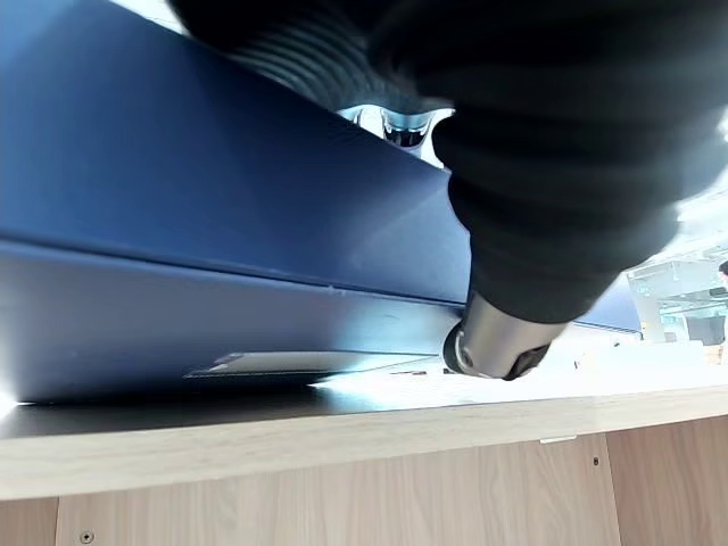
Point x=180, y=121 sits 62 mm from the camera.
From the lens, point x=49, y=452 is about 66 mm away.
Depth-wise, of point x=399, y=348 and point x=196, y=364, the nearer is point x=196, y=364.
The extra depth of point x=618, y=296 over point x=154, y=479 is 107 mm.
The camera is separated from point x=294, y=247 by 70 mm.
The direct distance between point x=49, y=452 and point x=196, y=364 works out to 39 mm.
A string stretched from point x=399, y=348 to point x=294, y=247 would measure 68 mm.
